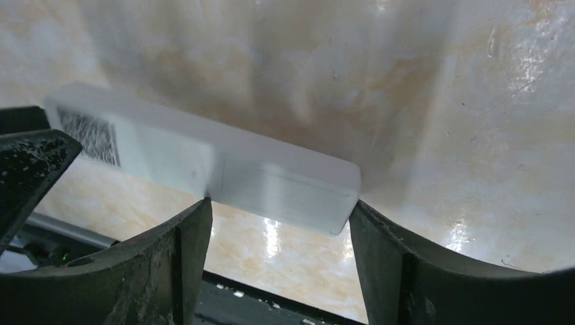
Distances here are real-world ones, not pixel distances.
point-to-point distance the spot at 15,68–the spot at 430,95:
25.8 centimetres
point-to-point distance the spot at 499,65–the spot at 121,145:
15.8 centimetres
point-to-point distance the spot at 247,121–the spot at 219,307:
20.0 centimetres
